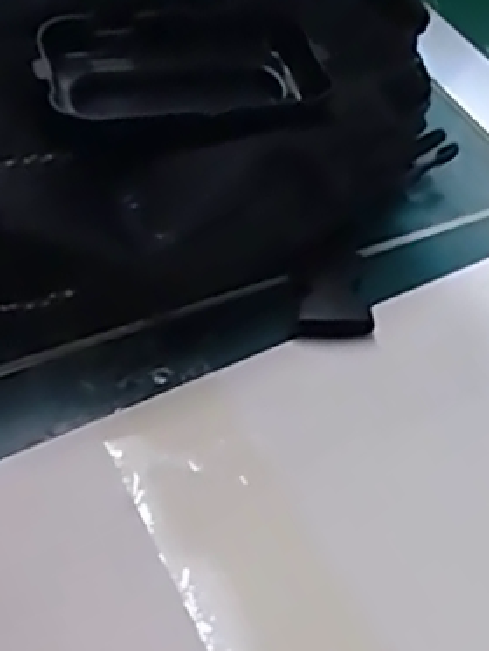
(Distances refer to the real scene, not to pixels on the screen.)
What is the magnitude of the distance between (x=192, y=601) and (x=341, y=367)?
101 mm

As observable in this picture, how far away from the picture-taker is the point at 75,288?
340mm

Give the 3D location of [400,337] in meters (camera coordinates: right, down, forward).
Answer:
(0.059, 0.004, 0.363)

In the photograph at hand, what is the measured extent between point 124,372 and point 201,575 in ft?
0.267

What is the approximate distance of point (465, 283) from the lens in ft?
1.262

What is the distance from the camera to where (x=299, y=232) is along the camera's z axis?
0.380m

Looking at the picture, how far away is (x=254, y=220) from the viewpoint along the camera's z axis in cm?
36.3

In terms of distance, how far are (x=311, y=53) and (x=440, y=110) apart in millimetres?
78

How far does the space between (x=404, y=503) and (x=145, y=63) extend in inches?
7.88

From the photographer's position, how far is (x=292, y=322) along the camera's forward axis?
1.191 ft

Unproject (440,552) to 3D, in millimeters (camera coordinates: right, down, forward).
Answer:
(64, 73, 314)

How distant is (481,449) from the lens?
13.26 inches

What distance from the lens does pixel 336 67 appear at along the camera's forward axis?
0.385 meters

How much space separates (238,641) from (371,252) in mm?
170

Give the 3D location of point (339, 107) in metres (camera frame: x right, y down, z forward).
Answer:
(0.038, -0.088, 0.385)

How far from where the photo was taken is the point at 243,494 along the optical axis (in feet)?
1.045

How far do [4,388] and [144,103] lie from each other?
123 mm

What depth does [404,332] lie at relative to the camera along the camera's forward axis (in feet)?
1.195
